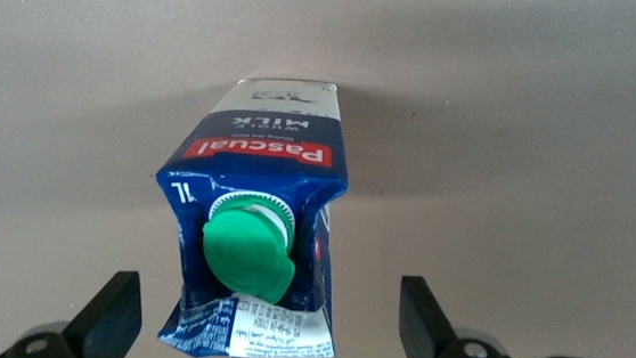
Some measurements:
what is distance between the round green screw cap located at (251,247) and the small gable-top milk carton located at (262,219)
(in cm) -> 1.1 cm
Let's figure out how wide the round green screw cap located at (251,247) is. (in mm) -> 30 mm
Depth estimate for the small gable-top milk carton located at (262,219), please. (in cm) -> 14.5 cm
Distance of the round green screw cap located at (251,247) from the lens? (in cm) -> 14.6 cm
